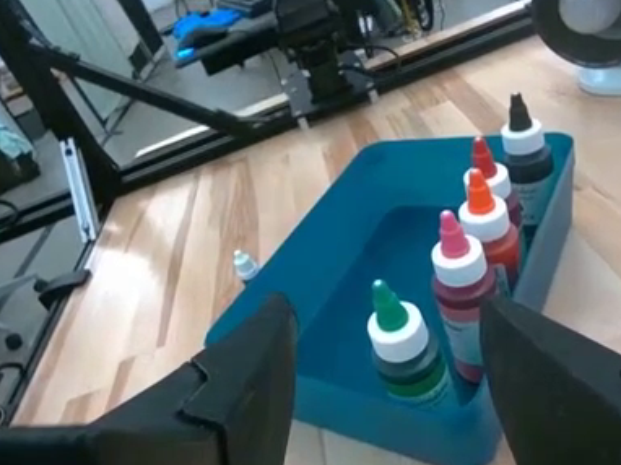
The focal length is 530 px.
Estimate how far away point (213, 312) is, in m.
0.482
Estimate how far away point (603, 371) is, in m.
0.070
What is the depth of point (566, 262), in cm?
38.5
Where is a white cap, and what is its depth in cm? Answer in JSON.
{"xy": [399, 343], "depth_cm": 24.9}
